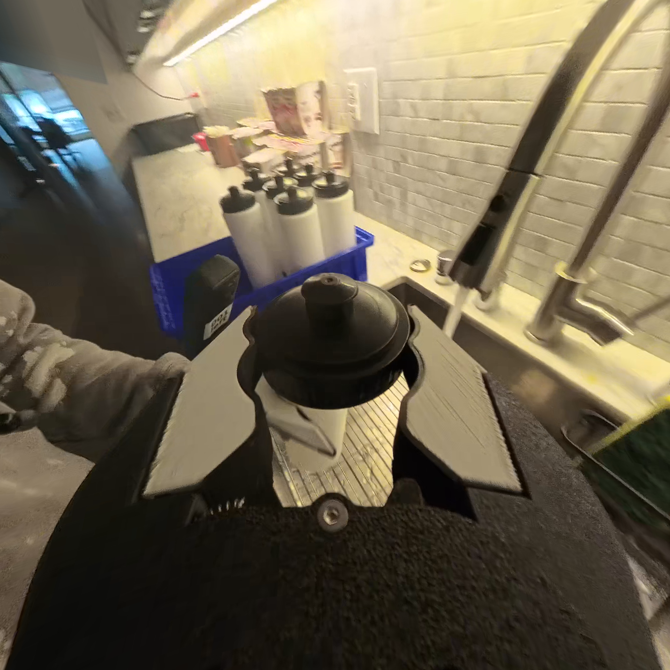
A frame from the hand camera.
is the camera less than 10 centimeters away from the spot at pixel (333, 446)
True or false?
false
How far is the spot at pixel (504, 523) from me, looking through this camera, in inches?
The spot at pixel (504, 523) has a depth from the camera of 2.1 inches.
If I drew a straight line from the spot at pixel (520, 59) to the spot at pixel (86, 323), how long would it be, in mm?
The real-world distance between the spot at pixel (520, 59) and the spot at pixel (86, 323) is approximately 2937 millimeters.
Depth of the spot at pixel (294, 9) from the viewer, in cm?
Relative to the camera, the spot at pixel (294, 9) sits at a depth of 70.5 centimeters.
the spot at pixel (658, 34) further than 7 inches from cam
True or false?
true
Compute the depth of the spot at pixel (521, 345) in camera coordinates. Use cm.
From the viewpoint of this photo, the spot at pixel (521, 345) is 44.7 centimeters away.
